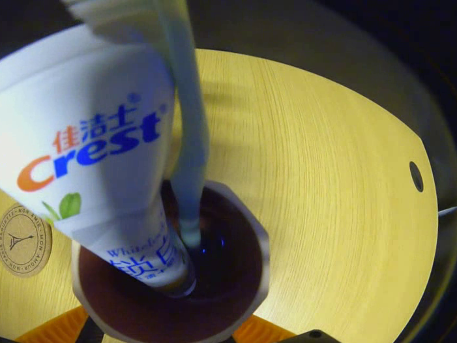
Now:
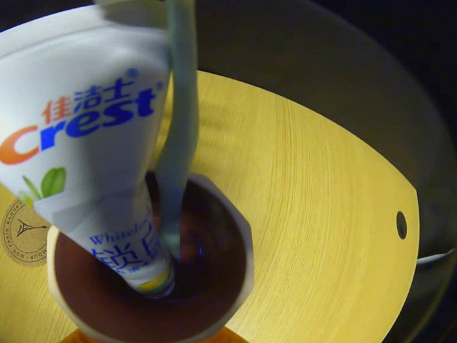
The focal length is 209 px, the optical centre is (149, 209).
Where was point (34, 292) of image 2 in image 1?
[37, 301]
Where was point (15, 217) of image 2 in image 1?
[6, 232]
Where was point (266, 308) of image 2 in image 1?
[279, 290]
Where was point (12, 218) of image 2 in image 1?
[3, 234]
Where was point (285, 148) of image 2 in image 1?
[268, 106]
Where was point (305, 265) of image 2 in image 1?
[317, 235]
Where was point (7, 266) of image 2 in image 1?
[9, 280]
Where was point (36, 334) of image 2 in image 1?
hidden
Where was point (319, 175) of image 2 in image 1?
[314, 130]
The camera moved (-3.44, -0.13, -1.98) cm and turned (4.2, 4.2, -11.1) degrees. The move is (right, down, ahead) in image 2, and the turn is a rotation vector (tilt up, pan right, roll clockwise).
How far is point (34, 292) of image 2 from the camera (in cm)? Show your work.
In image 1: (37, 301)
Lens distortion: too large to triangulate
Estimated depth ≈ 19.6 cm
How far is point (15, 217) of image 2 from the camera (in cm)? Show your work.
In image 1: (6, 232)
Lens distortion: too large to triangulate
Estimated depth ≈ 22.3 cm
